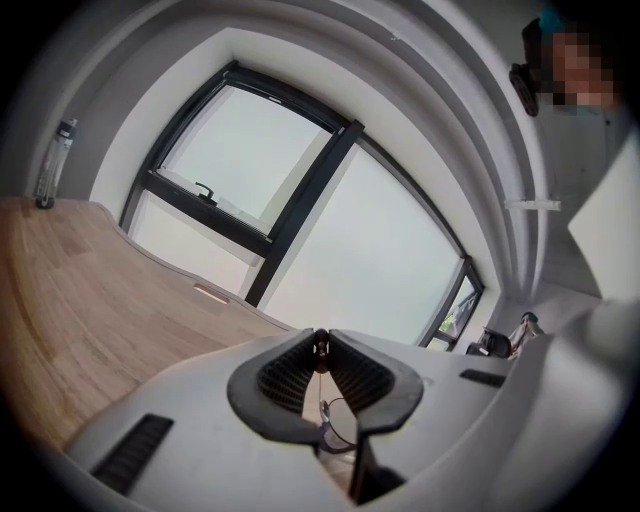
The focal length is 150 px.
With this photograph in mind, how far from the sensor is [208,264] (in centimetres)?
72.0

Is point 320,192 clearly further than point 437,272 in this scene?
No

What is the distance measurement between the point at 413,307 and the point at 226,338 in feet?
4.573

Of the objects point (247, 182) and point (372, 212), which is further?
point (372, 212)

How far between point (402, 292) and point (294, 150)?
125.2 cm

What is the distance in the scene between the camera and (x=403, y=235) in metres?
1.019

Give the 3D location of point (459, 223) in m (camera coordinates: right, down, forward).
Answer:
(1.143, -0.261, 0.962)

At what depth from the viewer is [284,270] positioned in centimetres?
84.6

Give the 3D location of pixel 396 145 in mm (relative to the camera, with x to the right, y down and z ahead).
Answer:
(463, -664, 735)

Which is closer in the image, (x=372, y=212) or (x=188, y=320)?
(x=188, y=320)

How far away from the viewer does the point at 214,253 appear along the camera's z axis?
28.34 inches

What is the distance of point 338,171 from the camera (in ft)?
2.716

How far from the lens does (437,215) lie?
101.2 centimetres

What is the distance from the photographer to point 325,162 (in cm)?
70.8

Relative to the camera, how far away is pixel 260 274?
0.721 metres

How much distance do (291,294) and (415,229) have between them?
1.017m

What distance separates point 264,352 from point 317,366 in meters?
0.048

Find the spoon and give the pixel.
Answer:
(321, 347)
